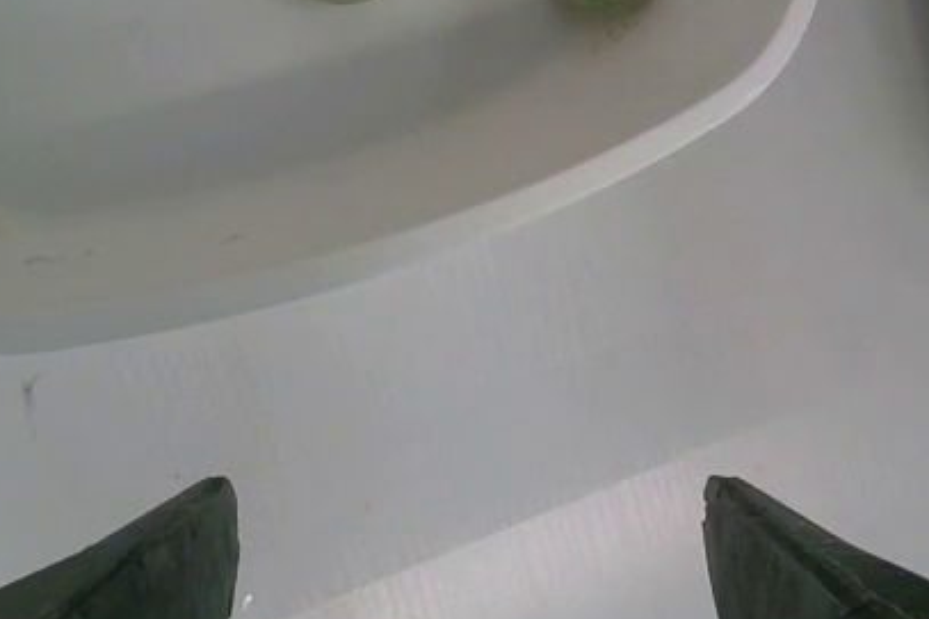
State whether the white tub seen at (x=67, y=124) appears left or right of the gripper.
Left.
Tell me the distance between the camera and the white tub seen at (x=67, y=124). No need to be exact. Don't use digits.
Nine inches.
